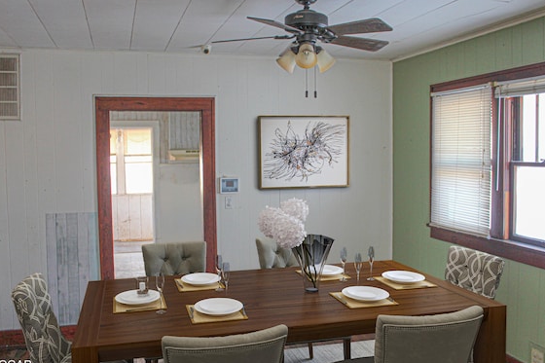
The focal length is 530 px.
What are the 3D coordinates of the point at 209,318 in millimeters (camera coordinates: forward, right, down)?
(2361, -277, 605)

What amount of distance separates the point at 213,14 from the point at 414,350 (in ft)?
7.24

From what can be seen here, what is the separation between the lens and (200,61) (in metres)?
4.52

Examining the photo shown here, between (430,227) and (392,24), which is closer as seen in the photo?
(392,24)

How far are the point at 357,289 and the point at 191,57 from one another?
261 centimetres

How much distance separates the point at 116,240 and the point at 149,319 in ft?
19.2

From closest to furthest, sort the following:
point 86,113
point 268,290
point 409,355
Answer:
point 409,355 < point 268,290 < point 86,113

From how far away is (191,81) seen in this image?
4.50m

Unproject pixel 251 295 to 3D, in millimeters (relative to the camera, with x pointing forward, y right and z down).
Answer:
(2752, -108, 585)

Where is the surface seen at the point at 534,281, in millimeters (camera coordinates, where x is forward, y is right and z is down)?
(3367, 1648, 629)

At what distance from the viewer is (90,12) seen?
3.12 m

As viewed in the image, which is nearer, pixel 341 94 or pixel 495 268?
pixel 495 268

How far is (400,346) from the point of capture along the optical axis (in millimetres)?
2090

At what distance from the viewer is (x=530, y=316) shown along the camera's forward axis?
342cm

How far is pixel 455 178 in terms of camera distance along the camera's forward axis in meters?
4.08

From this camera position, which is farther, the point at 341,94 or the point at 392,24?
the point at 341,94

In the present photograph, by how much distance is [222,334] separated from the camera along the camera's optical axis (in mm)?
2194

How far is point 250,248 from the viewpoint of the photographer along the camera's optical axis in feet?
15.4

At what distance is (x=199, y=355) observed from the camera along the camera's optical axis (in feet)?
6.15

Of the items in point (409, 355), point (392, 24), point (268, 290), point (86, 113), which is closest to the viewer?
point (409, 355)

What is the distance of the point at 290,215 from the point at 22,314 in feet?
4.35

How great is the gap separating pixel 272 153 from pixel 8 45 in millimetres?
2239

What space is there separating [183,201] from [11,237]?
9.91 feet
